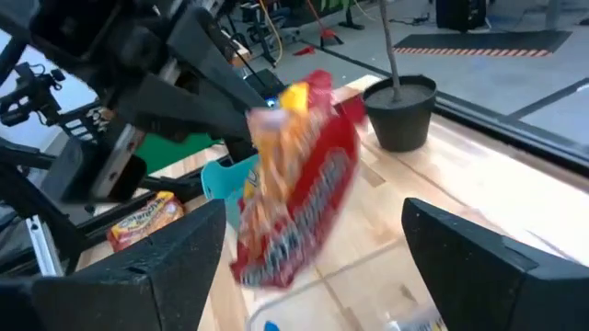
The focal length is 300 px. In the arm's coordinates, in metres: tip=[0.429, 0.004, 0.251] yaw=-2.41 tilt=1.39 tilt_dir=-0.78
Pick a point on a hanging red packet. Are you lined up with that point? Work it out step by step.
Hanging red packet: pixel (299, 197)
Going straight down, the gripper lands: below the picture
Offset right in the picture ≈ -0.010 m
Offset up in the picture ≈ 0.019 m
Picture right, in the arm's axes = (cos(yaw), sin(yaw)) = (cos(-2.41), sin(-2.41)) = (-0.744, -0.668)
Picture up, in the arm's axes = (-sin(yaw), cos(yaw)) = (0.668, -0.744)
Move = offset right * picture right + offset up * picture up = -0.010 * (-0.744, -0.668) + 0.019 * (0.668, -0.744) = (0.020, -0.007) m
Target = tip + move = (0.429, 0.004) + (0.020, -0.007) = (0.449, -0.003) m
Distance to move = sqrt(0.020^2 + (-0.007)^2) = 0.021 m
Lined up (within 0.02 m)? 0.021 >= 0.02, so no
